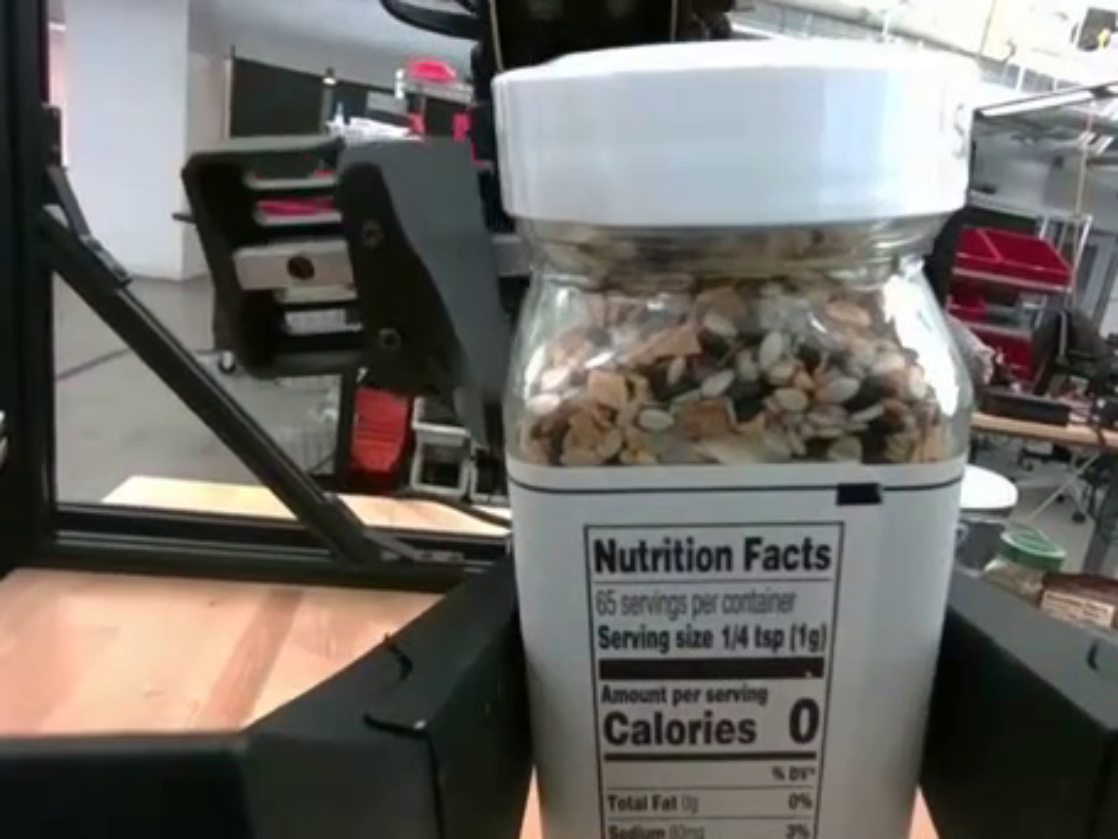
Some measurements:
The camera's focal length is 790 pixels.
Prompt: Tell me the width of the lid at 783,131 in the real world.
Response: 0.013 metres

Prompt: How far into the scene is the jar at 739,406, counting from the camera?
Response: 0.064 metres

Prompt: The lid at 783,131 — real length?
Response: 0.038 metres

